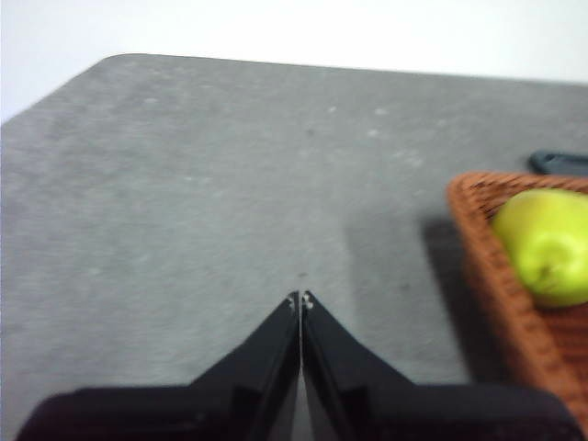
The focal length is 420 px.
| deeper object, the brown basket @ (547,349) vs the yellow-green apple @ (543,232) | yellow-green apple |
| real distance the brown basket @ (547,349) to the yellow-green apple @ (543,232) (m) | 0.075 |
